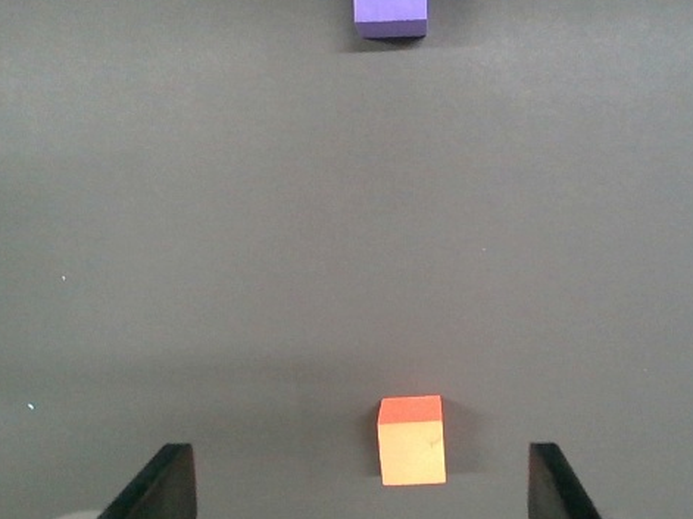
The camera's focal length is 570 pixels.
**Question:** For pixel x=212, y=406 and pixel x=642, y=96, whose distance to the camera is larger?
**Answer:** Pixel x=212, y=406.

**Question:** Quick one: depth of pixel x=321, y=5? Roughly is fine.
**Answer:** 535 mm.

**Question:** If you stretched a string from pixel x=418, y=335 straight to pixel x=642, y=96, how long would it be? Roughly is fine.
**Answer:** 312 mm.

**Question:** Distance of pixel x=514, y=250 from the lens? Roughly is fine.
**Answer:** 546 mm.

**Question:** What's the depth to pixel x=215, y=99? Roughly is fine.
**Answer:** 561 mm.

